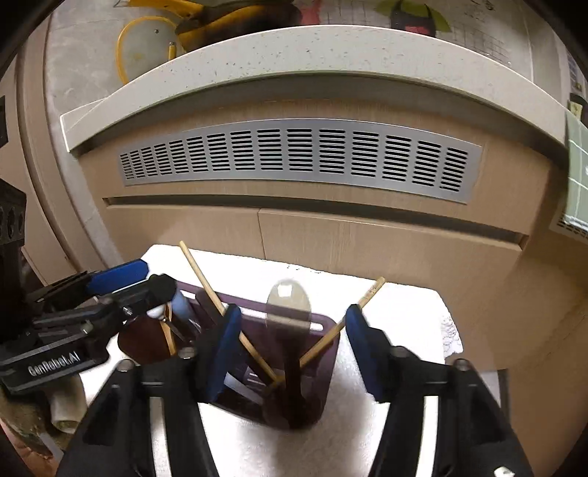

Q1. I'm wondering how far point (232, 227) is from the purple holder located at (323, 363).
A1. 27.2 cm

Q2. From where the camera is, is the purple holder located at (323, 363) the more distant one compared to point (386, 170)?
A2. no

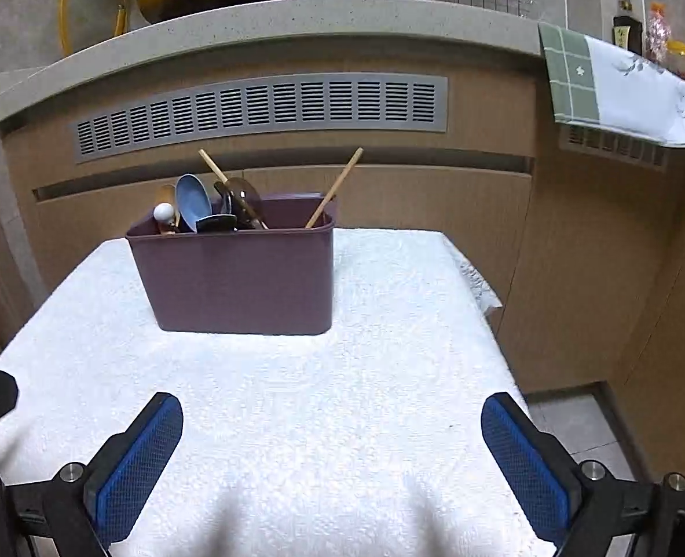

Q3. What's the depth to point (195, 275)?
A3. 28.9 cm

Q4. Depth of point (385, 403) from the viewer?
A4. 25.4 cm

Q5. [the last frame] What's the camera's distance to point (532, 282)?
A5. 58.5 cm

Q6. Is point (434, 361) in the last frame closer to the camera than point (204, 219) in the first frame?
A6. yes

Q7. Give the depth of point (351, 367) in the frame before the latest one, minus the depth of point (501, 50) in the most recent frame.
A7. -15.7 cm

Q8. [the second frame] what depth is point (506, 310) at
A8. 61.7 cm

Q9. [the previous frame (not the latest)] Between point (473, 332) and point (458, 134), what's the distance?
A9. 43.0 cm

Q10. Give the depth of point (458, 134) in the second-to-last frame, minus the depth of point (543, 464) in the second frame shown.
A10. 11.1 cm

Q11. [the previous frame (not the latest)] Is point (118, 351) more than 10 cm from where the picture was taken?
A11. yes

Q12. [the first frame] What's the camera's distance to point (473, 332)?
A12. 36.3 cm

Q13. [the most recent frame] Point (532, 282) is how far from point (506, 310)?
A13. 7.2 cm

